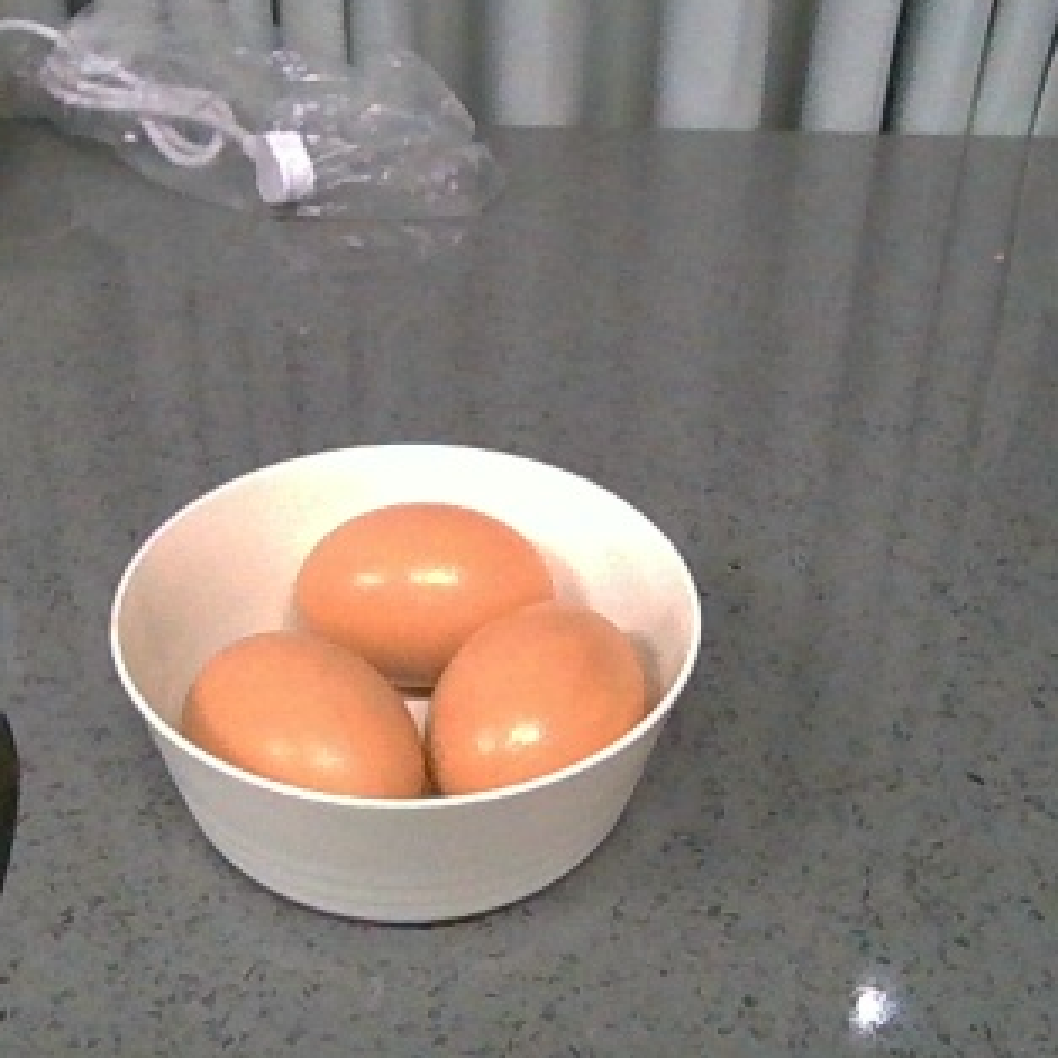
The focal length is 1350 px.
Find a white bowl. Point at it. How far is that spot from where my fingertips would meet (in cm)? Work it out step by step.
Where the fingertips would meet: at (539, 762), depth ~ 10.0 cm
White bowl: at (210, 577), depth ~ 30.0 cm
Forward = object depth - fingertip depth = 30.0 - 10.0 = 20.0 cm
Right of the fingertips ~ -5.8 cm
Down from the fingertips ~ 0.4 cm
Distance = sqrt(forward**2 + right**2 + down**2) = sqrt(20.0**2 + (-5.8)**2 + 0.4**2) = 20.8 cm
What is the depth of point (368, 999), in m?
0.249
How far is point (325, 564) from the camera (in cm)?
30.4
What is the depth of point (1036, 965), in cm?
25.5
